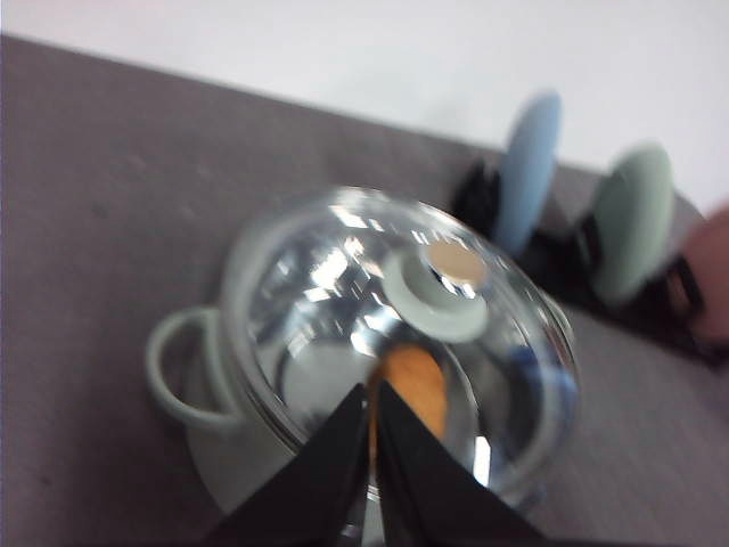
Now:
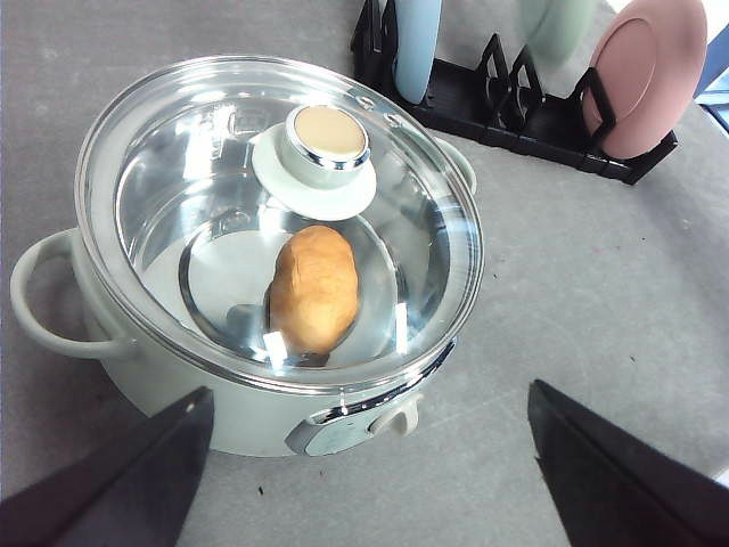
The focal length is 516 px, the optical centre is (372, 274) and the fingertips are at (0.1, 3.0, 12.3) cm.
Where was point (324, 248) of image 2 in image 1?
[418, 369]
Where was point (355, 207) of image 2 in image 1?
[464, 334]
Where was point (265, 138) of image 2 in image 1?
[394, 260]
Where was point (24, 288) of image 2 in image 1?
[160, 353]
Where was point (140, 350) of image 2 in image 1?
[244, 429]
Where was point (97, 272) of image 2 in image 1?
[228, 349]
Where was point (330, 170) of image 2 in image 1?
[451, 292]
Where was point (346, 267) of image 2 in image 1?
[437, 391]
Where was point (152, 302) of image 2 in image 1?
[266, 386]
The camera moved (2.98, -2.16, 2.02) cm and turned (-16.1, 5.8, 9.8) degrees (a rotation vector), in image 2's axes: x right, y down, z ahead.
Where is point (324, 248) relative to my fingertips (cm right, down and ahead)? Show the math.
In image 1: (418, 369)
Lens distortion: small
With the camera's turn undone = (418, 369) rotated by (16.1, -5.8, -9.8) degrees = (368, 219)
Parallax in x = 368 - 324 = 44 px
Pixels from centre = 368 - 372 = -4 px
Depth = (focal length · move right - pixels from centre · move ahead) / parallax = (516 · 2.98 - (-4) · 2.02) / 44 = (1537.68 - (-8.08)) / 44 = 1545.76 / 44 = 35.1 cm
Right of the camera = (x - centre x) · depth / focal length = (324 - 372) · 35.1 / 516 = -3.3 cm
Down from the camera = (y - centre y) · depth / focal length = (248 - 274) · 35.1 / 516 = -1.8 cm
Offset = (right, down, depth) - fingertips = (-3.3, -1.8, 35.1) - (0.1, 3.0, 12.3) = (-3.4, -4.8, 22.8) cm
Is that point where the fingertips would close? no
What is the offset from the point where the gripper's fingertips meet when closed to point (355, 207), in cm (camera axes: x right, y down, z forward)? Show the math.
In image 1: (464, 334)
Lens distortion: small
With the camera's turn undone = (464, 334) rotated by (16.1, -5.8, -9.8) degrees = (408, 177)
Parallax in x = 408 - 355 = 53 px
Pixels from centre = 408 - 372 = 36 px
Depth = (focal length · move right - pixels from centre · move ahead) / parallax = (516 · 2.98 - 36 · 2.02) / 53 = (1537.68 - 72.72) / 53 = 1464.96 / 53 = 27.6 cm
Right of the camera = (x - centre x) · depth / focal length = (355 - 372) · 27.6 / 516 = -0.9 cm
Down from the camera = (y - centre y) · depth / focal length = (207 - 274) · 27.6 / 516 = -3.6 cm
Offset = (right, down, depth) - fingertips = (-0.9, -3.6, 27.6) - (0.1, 3.0, 12.3) = (-1.0, -6.6, 15.3) cm
Is that point where the fingertips would close? no
